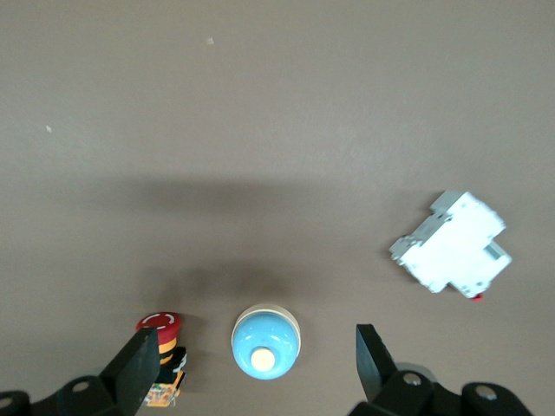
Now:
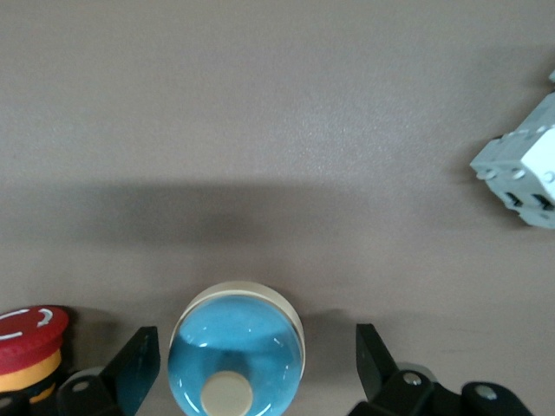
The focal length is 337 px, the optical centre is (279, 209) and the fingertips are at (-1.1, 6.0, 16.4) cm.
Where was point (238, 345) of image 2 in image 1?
[268, 336]
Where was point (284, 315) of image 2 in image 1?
[289, 322]
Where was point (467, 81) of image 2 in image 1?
[387, 206]
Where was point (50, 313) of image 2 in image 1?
[172, 317]
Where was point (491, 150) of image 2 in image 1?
[397, 244]
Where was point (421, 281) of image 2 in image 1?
[362, 307]
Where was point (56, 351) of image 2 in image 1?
[176, 336]
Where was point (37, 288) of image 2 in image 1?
[163, 303]
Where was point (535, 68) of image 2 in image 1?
[422, 201]
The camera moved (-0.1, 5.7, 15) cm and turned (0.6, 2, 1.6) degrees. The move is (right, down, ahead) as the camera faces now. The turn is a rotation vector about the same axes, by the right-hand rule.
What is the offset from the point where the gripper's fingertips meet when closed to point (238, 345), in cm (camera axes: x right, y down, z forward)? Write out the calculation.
In image 1: (268, 336)
Lens distortion: small, but the parallax is too slight for a reliable depth
Estimated depth ~ 13.0 cm
Right of the camera = (x - centre x) * depth / focal length = (238 - 279) * 13.0 / 337 = -1.6 cm
Down from the camera = (y - centre y) * depth / focal length = (345 - 209) * 13.0 / 337 = 5.2 cm
From the fingertips = (right, down, depth) - fingertips = (-1.6, 5.2, 13.0) - (-1.1, 6.0, 16.4) = (-0.5, -0.8, -3.4) cm
Would closing now pinch that exact spot? maybe
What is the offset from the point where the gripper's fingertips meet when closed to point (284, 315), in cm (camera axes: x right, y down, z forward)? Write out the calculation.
In image 1: (289, 322)
Lens distortion: small
Corrected for the turn = (289, 322) rotated by (-0.6, -2, -1.6) degrees = (280, 326)
Disparity in y = 326 - 315 = 11 px
Pixels from centre = 326 - 209 = 117 px
Depth = (focal length * move down - pixels from centre * move ahead) / disparity = (337 * 5.7 - 117 * 15) / 11 = (1920.9 - 1755) / 11 = 165.9 / 11 = 15.1 cm
Right of the camera = (x - centre x) * depth / focal length = (284 - 279) * 15.1 / 337 = 0.2 cm
Down from the camera = (y - centre y) * depth / focal length = (315 - 209) * 15.1 / 337 = 4.7 cm
From the fingertips = (right, down, depth) - fingertips = (0.2, 4.7, 15.1) - (-1.1, 6.0, 16.4) = (1.3, -1.3, -1.3) cm
Would closing now pinch that exact spot? maybe
